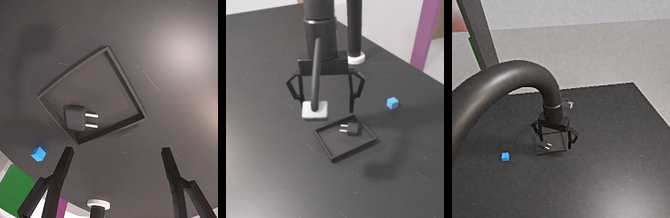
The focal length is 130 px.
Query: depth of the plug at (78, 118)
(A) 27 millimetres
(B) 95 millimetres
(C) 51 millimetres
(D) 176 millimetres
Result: D
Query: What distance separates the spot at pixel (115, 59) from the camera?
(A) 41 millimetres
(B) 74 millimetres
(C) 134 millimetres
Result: C
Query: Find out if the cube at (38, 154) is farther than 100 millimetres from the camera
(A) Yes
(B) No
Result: A
